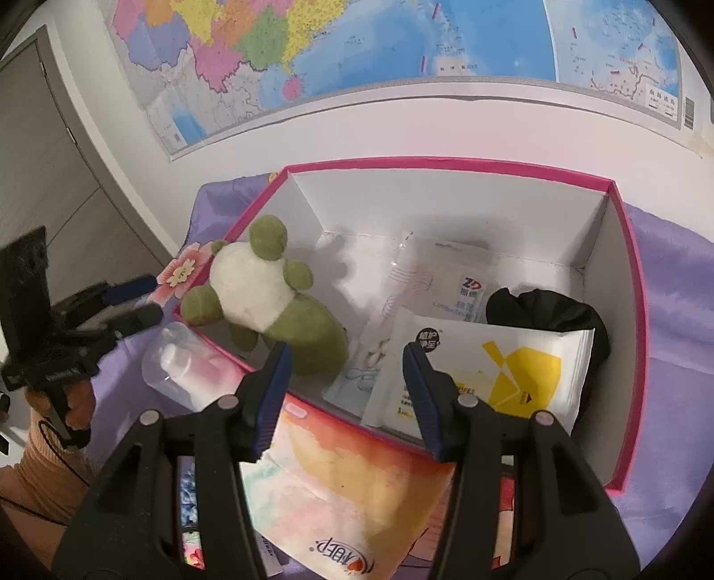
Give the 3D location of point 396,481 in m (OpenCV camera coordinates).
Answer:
(0.023, 0.095, 0.104)

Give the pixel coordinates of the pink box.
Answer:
(633, 312)

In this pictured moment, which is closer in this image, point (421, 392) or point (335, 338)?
point (421, 392)

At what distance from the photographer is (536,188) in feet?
0.48

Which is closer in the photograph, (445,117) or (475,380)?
(475,380)

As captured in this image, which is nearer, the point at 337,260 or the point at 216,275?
the point at 216,275

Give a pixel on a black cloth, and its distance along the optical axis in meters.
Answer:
[544, 307], 0.140 meters

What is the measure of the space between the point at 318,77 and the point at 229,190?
288 mm

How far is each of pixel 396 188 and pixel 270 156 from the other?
241 mm

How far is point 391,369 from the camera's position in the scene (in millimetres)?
172

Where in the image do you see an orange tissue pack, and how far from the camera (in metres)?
(357, 486), 0.106 metres

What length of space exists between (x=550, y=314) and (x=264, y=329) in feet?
0.61

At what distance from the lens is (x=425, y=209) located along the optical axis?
222mm

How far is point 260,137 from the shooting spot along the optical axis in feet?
1.14

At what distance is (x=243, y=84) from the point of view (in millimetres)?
278

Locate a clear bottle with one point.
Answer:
(178, 362)

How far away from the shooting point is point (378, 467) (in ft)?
0.36

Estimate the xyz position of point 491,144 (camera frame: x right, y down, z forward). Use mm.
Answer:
(130, -124, 201)

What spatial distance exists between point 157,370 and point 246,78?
34.7 centimetres

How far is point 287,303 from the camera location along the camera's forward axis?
182 millimetres

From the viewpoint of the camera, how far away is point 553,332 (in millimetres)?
120
